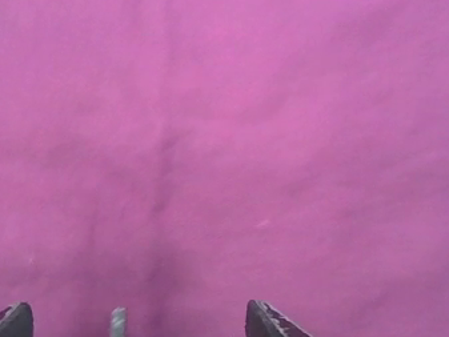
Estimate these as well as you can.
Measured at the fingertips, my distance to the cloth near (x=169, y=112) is 80 mm.
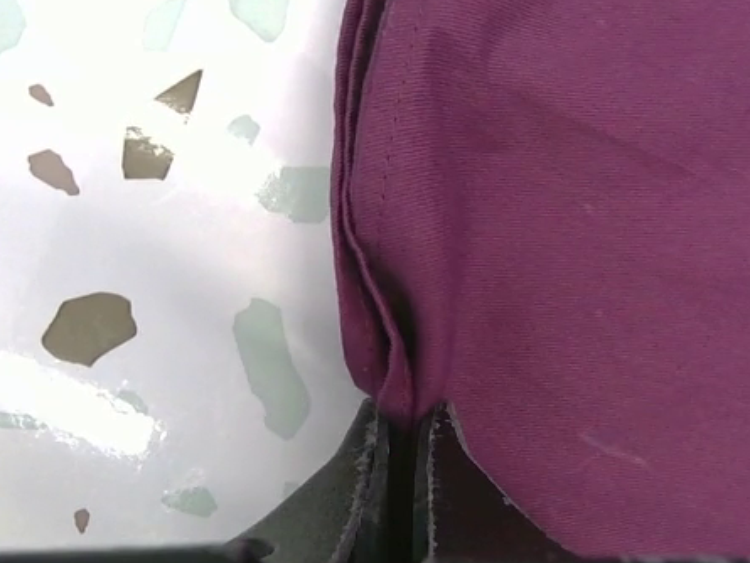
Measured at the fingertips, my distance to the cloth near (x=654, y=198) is 75 mm.
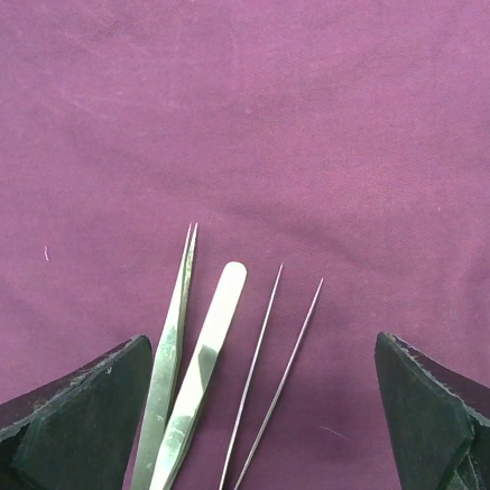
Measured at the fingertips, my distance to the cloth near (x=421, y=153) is 98 mm.
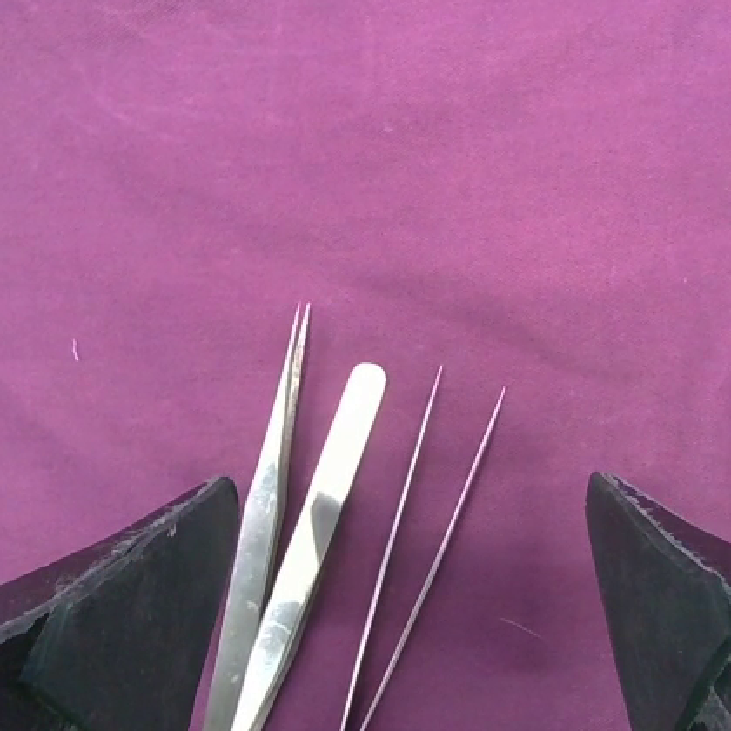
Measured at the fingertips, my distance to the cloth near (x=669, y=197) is 100 mm.
